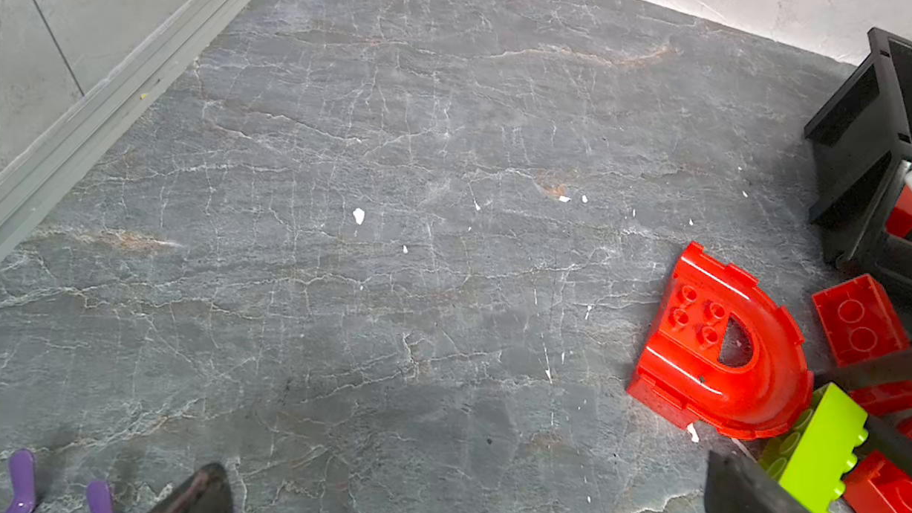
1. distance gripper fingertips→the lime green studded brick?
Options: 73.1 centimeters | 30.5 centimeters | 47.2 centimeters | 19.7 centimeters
19.7 centimeters
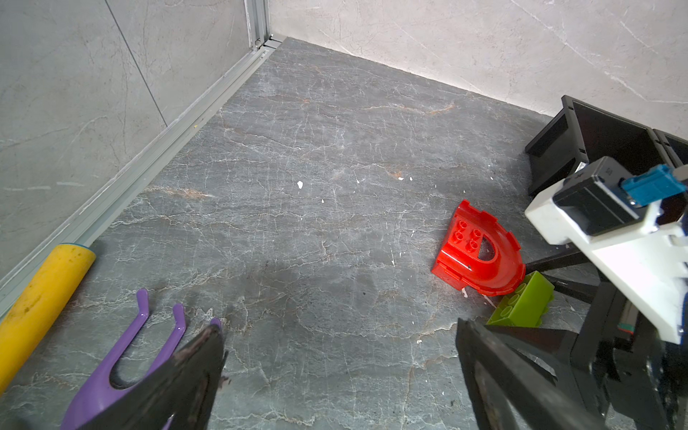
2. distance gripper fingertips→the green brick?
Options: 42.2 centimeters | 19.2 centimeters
19.2 centimeters
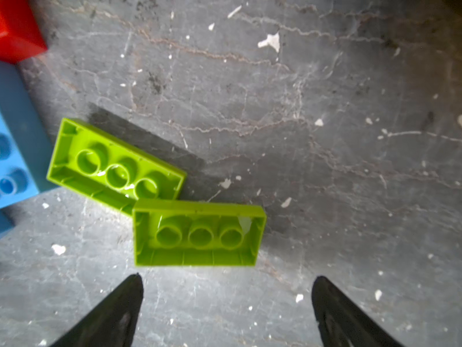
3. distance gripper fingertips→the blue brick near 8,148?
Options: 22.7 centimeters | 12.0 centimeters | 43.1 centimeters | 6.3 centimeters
12.0 centimeters
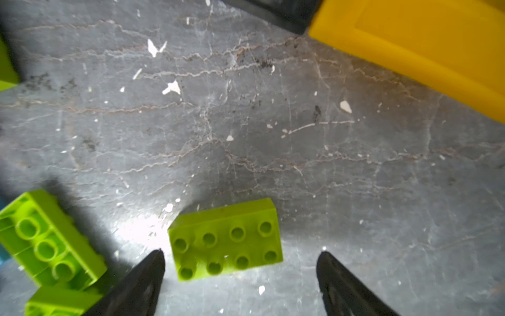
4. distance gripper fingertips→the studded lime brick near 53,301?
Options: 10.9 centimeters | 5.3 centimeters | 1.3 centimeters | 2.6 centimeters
10.9 centimeters
